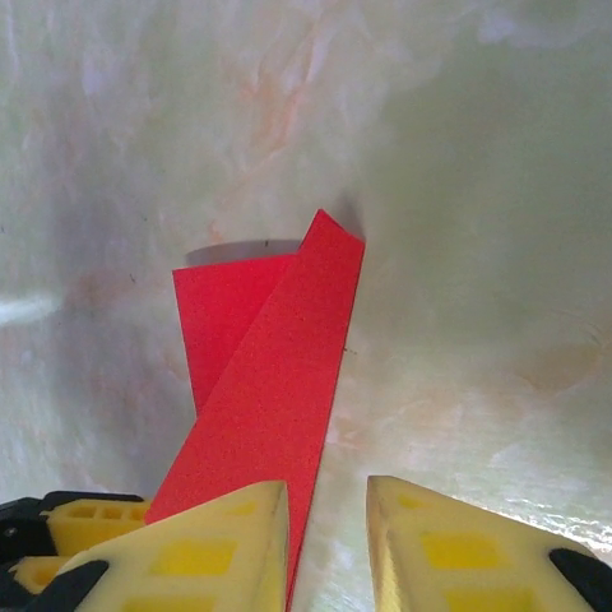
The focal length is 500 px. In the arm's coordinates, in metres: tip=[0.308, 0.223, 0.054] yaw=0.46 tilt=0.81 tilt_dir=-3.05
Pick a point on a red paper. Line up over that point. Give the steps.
Red paper: pixel (281, 376)
Where the gripper would land: (442, 433)
Gap right in the picture ≈ -0.049 m
Gap up in the picture ≈ 0.007 m
Picture right, in the arm's axes = (cos(yaw), sin(yaw)) = (cos(0.46), sin(0.46)) = (0.896, 0.444)
Picture up, in the arm's axes = (-sin(yaw), cos(yaw)) = (-0.444, 0.896)
Move = gap right × picture right + gap up × picture up = -0.049 × (0.896, 0.444) + 0.007 × (-0.444, 0.896) = (-0.047, -0.015) m
Goal = tip + move = (0.308, 0.223) + (-0.047, -0.015) = (0.261, 0.208) m
Length of the move = √((-0.047)² + (-0.015)²) = 0.049 m
Lined up before the move (within 0.02 m)? 0.049 ≥ 0.02, so no
